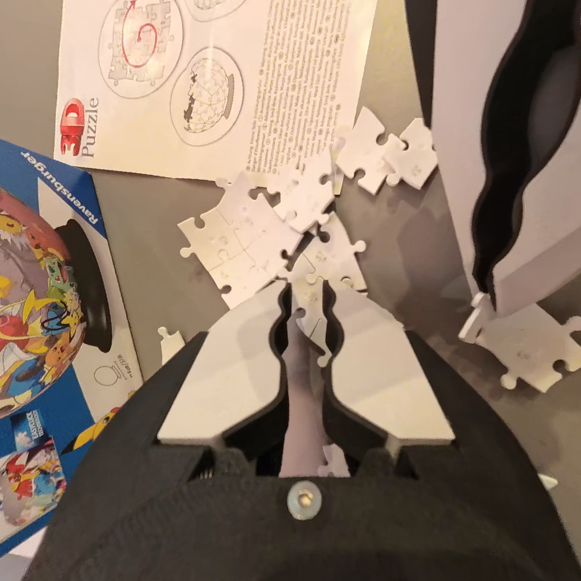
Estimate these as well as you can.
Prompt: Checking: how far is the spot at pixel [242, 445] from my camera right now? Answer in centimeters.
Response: 6.6 centimeters.

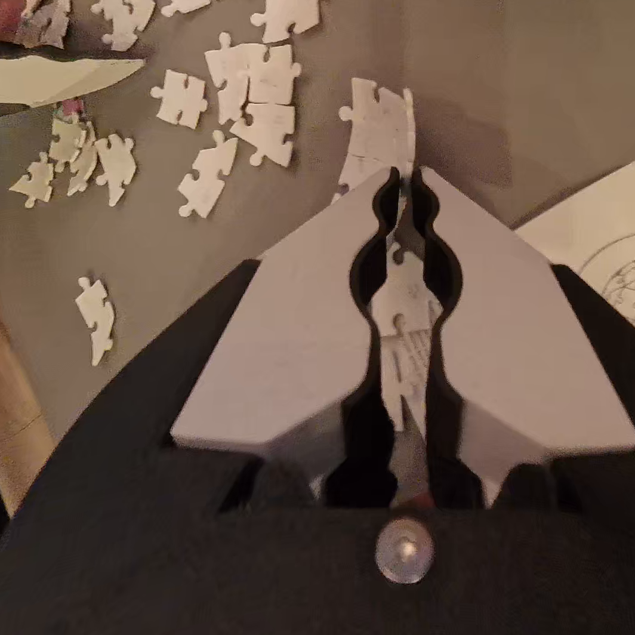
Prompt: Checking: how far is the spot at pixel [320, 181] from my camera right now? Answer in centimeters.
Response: 19.1 centimeters.

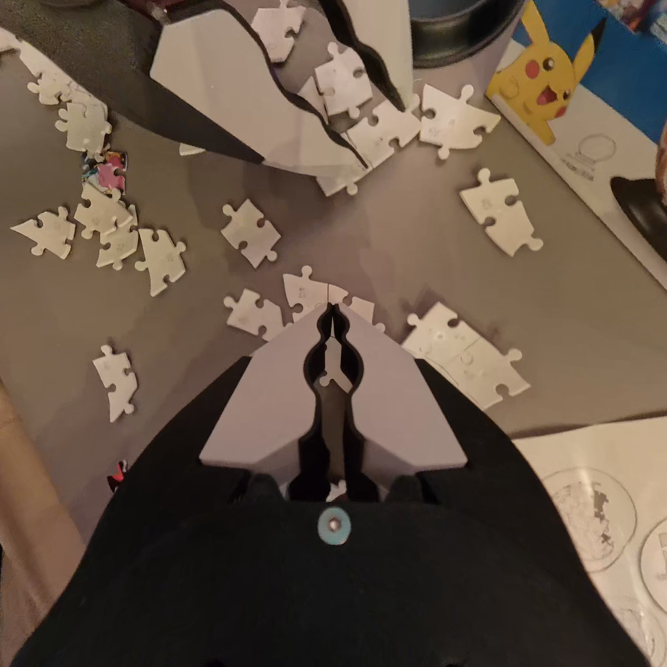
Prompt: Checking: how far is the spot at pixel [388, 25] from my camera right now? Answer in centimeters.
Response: 9.7 centimeters.

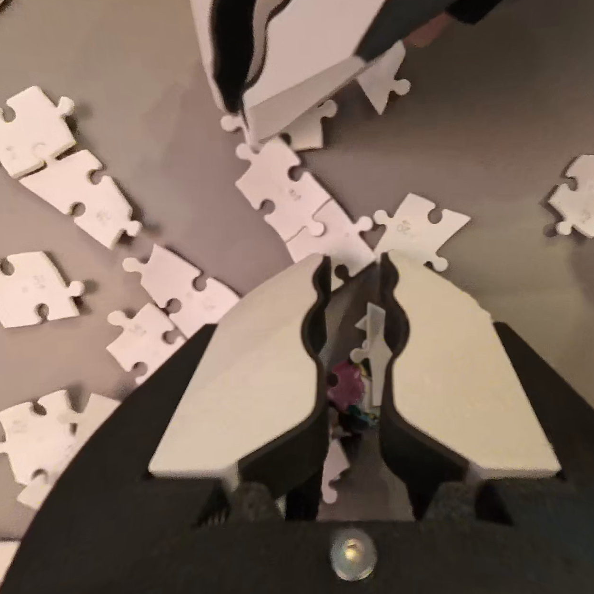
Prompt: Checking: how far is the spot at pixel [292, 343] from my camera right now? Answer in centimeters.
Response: 8.9 centimeters.

